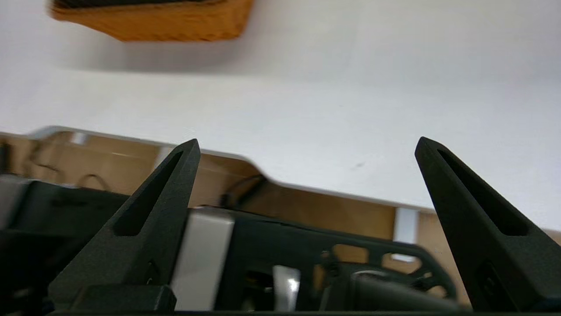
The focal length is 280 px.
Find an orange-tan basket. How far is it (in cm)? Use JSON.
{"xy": [211, 20], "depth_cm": 37.8}
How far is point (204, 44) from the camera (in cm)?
43.9
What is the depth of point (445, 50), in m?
0.35
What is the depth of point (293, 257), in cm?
28.9
